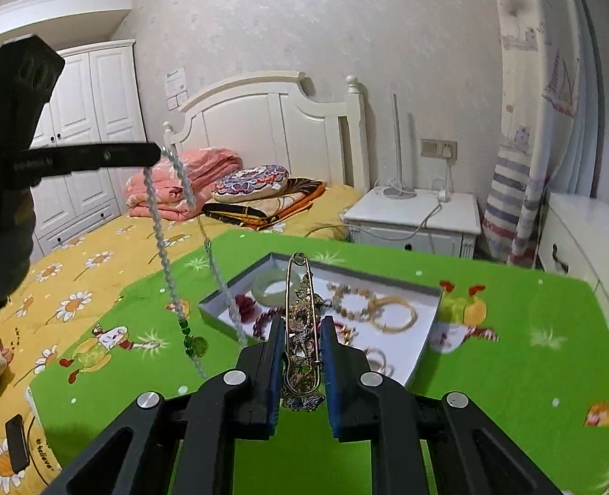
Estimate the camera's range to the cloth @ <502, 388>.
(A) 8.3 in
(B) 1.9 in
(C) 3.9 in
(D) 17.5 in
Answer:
(A) 8.3 in
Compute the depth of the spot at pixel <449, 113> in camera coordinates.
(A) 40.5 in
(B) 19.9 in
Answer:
(A) 40.5 in
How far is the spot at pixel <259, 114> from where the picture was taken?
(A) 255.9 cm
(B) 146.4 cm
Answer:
(B) 146.4 cm
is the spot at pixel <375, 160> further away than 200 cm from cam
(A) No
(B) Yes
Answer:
(A) No
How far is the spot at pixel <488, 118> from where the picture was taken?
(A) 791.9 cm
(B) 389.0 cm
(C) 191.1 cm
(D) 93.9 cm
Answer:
(D) 93.9 cm
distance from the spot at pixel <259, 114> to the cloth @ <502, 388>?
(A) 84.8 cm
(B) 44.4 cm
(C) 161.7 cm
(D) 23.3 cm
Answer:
(C) 161.7 cm
